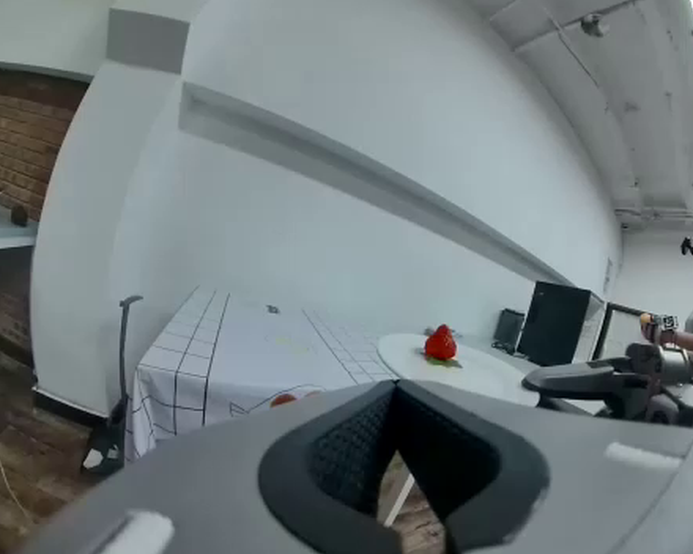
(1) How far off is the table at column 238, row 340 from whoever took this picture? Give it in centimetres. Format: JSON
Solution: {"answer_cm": 57.0}
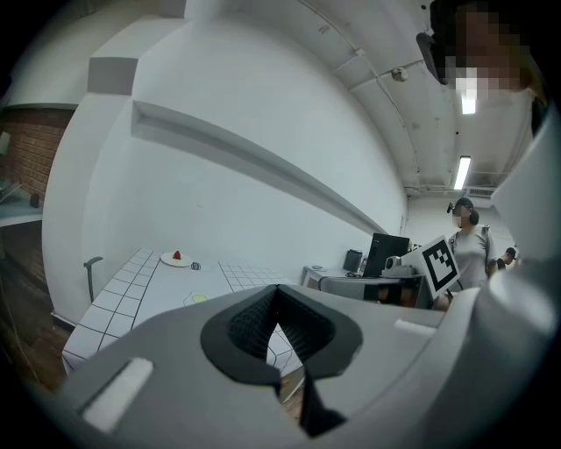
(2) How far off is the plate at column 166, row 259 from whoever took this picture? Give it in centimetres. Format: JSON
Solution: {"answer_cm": 48.7}
